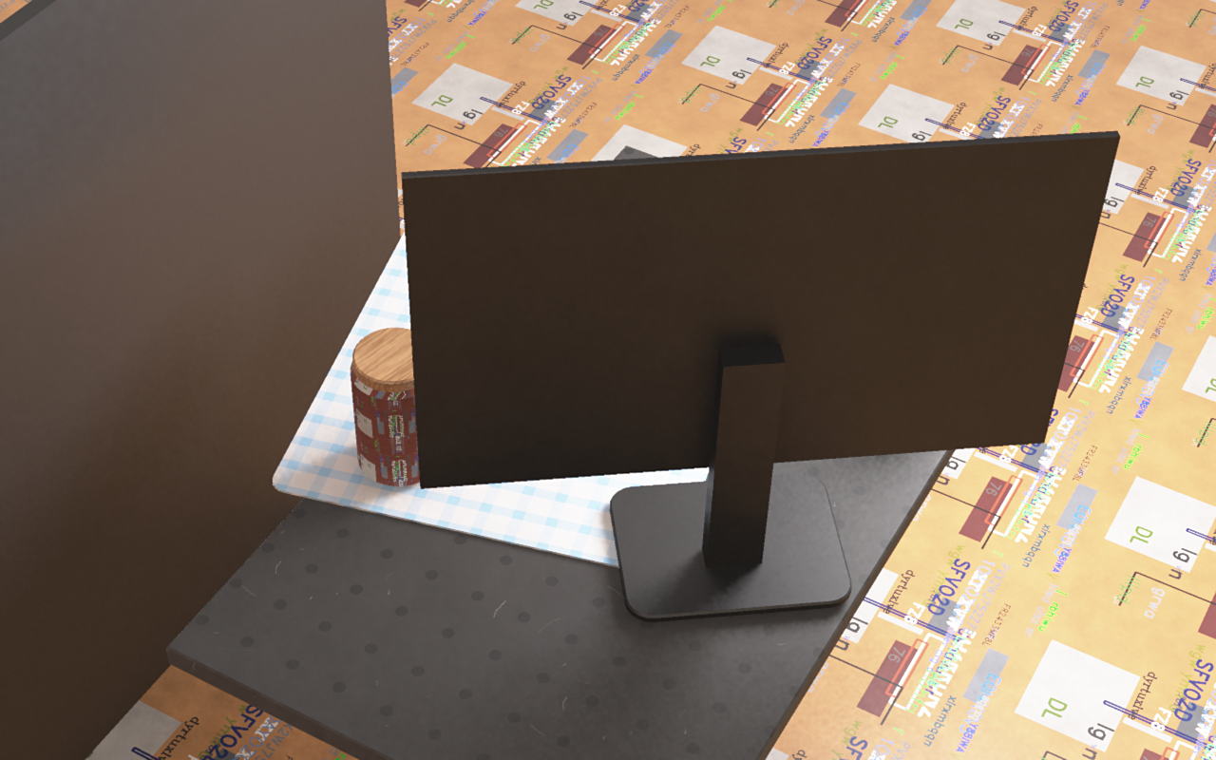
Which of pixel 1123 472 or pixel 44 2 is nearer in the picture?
pixel 44 2

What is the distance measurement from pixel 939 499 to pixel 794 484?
90.0cm

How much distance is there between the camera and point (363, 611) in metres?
1.945

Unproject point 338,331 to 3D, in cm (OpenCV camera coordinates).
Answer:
(-36.1, -6.6, 274.5)

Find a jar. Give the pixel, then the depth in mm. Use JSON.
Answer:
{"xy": [385, 407], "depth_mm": 1971}

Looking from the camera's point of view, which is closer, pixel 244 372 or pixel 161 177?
pixel 161 177

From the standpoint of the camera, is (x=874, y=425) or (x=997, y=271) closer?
(x=997, y=271)

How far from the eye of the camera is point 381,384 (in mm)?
1955

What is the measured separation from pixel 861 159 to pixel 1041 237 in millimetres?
196

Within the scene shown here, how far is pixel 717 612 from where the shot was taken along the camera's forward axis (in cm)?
194.0

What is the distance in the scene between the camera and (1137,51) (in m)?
3.706

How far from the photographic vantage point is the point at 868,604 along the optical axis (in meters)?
2.769

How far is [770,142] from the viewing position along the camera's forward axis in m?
3.489

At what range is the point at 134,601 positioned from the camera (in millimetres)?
2527

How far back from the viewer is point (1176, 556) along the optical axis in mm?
2843

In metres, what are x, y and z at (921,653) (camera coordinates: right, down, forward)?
(0.416, 0.362, 2.711)

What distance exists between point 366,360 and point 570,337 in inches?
11.05

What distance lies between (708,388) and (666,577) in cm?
22.4
